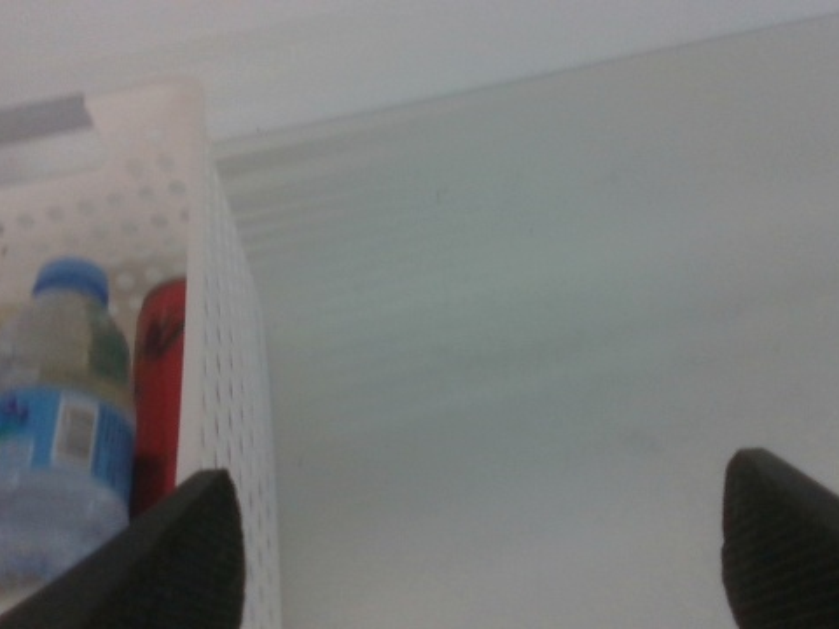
**The red can located at (163, 385), relative to the gripper: left side or right side?**
Left.

**How far is the red can located at (163, 385) beyond where the jaws currently end, along the gripper axis? Answer in cm.**
21.8 cm.

